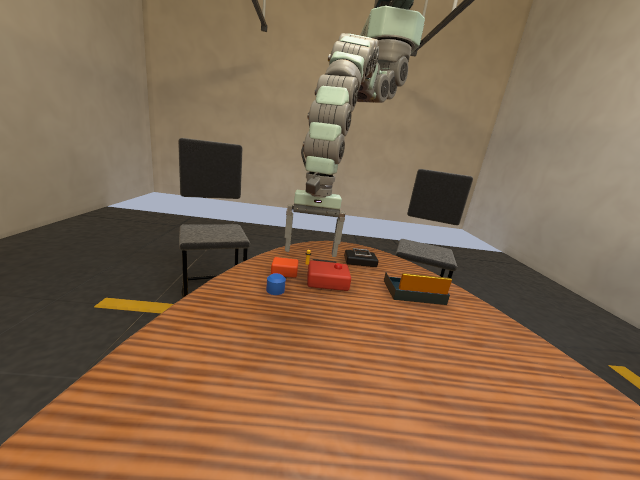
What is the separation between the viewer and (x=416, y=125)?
4890 millimetres

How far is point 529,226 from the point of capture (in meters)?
3.919

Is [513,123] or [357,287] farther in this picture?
[513,123]

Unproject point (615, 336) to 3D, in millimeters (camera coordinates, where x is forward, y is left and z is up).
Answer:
(2378, -2547, -832)

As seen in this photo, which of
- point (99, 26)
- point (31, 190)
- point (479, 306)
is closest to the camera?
point (479, 306)

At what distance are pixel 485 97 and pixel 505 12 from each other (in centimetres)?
121.4

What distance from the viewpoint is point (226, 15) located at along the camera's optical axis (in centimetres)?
428.1

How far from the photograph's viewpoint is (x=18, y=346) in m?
1.472

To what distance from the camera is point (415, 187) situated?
2.379 m

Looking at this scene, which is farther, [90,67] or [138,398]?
[90,67]

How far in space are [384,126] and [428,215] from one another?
3065mm

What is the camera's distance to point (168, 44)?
14.376ft

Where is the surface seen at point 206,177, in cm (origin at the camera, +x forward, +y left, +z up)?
(206.2, 84.8, 46.7)

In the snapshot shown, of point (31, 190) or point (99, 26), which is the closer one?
point (31, 190)

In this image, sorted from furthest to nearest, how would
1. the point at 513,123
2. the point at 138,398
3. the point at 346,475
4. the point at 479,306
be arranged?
the point at 513,123 → the point at 479,306 → the point at 138,398 → the point at 346,475

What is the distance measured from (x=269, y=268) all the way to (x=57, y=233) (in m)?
3.179

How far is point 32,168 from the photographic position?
9.244 ft

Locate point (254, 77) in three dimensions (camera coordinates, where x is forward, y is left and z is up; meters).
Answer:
(4.569, 1.085, 2.692)

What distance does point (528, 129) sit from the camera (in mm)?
4138

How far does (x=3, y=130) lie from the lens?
2.514 m

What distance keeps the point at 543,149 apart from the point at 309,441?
487.6 cm

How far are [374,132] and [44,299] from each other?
15.606ft

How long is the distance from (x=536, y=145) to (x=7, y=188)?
626.6 cm
